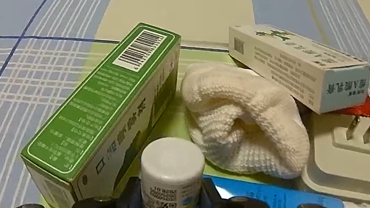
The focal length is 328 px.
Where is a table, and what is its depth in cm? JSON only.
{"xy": [5, 71], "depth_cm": 24.8}
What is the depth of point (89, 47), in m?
0.269
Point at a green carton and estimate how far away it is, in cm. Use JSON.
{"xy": [102, 115], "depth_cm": 15.1}
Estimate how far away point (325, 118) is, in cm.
19.0
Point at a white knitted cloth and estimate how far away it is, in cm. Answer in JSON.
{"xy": [242, 125], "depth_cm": 18.0}
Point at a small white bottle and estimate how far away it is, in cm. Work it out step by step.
Location: (171, 185)
Endpoints: (140, 187), (200, 189)
Apparent size = √((200 − 140)² + (189 − 187)²) = 60 px
Actual size ≈ 2.5 cm
Depth = focal length × actual size ÷ apparent size = 328 × 2.5 ÷ 60 = 13.7 cm
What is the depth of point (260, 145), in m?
0.178
